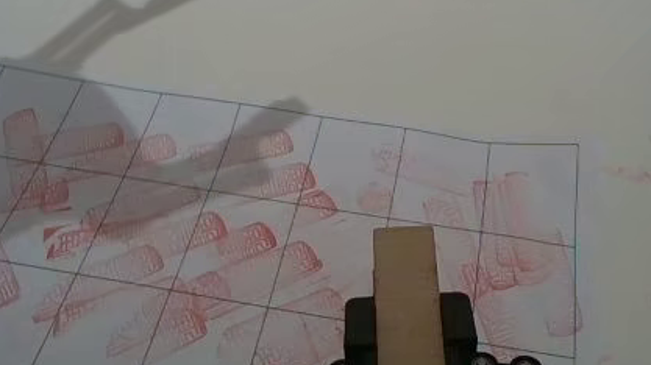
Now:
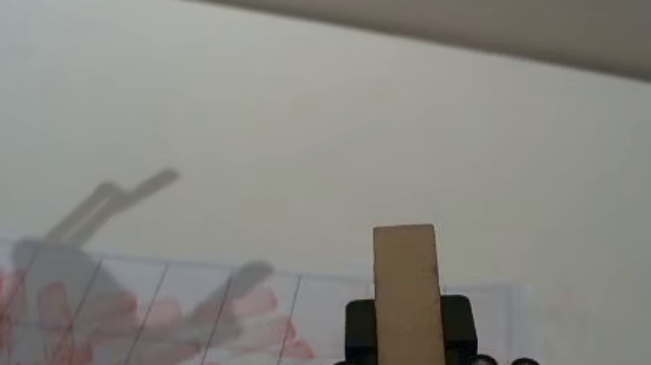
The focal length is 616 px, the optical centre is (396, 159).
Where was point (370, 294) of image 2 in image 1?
[408, 142]
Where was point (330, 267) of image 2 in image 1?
[359, 109]
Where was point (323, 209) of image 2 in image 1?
[353, 42]
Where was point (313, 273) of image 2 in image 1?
[338, 115]
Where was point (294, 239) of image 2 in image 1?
[316, 74]
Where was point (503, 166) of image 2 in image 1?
[573, 6]
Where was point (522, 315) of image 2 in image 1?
[590, 179]
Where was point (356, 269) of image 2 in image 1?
[391, 113]
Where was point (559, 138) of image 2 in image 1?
out of view
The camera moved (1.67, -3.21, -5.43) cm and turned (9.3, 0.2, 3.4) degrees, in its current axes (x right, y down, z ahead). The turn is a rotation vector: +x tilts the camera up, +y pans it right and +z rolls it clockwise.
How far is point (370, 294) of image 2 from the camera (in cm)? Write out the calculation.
In image 1: (408, 142)
Lens distortion: small
Corrected for the turn = (408, 142) rotated by (-9.3, -0.2, -3.4) degrees = (408, 242)
Parallax in y = 242 - 294 = -52 px
Pixels from centre = 242 - 159 = 83 px
Depth = (focal length · move down - pixels from centre · move ahead) / parallax = (616 · (-3.21) - 83 · (-5.43)) / (-52) = (-1977.36 - (-450.69)) / (-52) = -1526.67 / (-52) = 29.4 cm
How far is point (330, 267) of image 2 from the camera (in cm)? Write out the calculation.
In image 1: (359, 109)
Lens distortion: small
Corrected for the turn = (359, 109) rotated by (-9.3, -0.2, -3.4) degrees = (357, 212)
Parallax in y = 212 - 267 = -55 px
Pixels from centre = 212 - 159 = 53 px
Depth = (focal length · move down - pixels from centre · move ahead) / parallax = (616 · (-3.21) - 53 · (-5.43)) / (-55) = (-1977.36 - (-287.79)) / (-55) = -1689.57 / (-55) = 30.7 cm
